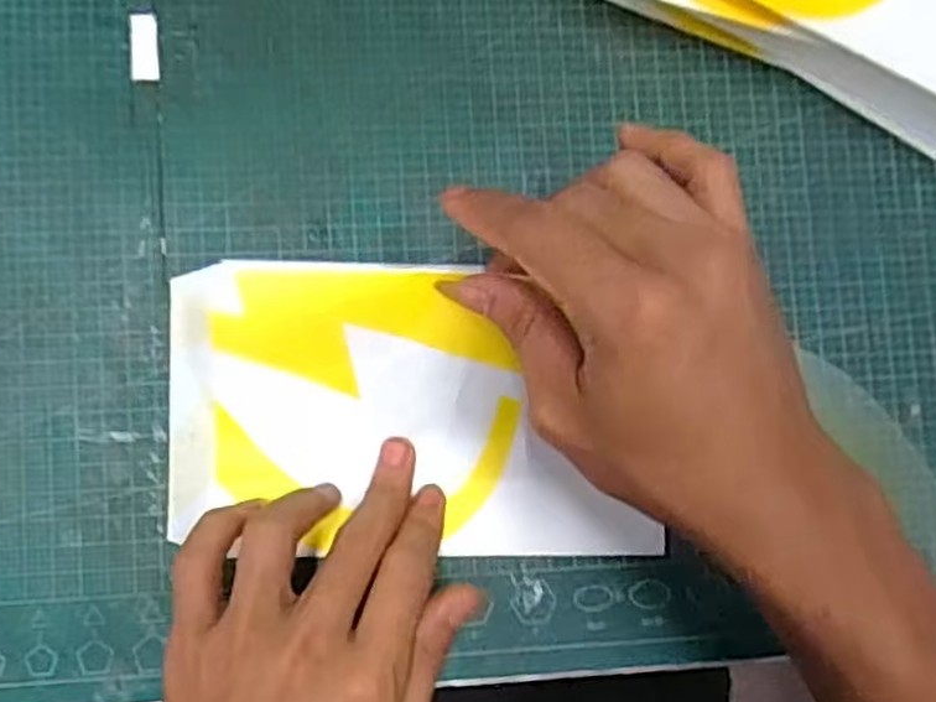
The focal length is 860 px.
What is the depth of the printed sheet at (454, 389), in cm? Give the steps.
Edges: (167, 516), (664, 529)
Physical span: about 18.9 cm
Span in pixels = sqrt((664 - 167)^2 + (529 - 516)^2) = 497 px
Depth = focal length * physical span / span in pixels = 860 * 18.9 / 497 = 32.7 cm
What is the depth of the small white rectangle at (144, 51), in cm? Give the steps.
Edges: (143, 12), (145, 83)
Physical span: about 2.8 cm
Span in pixels = sqrt((145 - 143)^2 + (83 - 12)^2) = 71 px
Depth = focal length * physical span / span in pixels = 860 * 2.8 / 71 = 33.9 cm
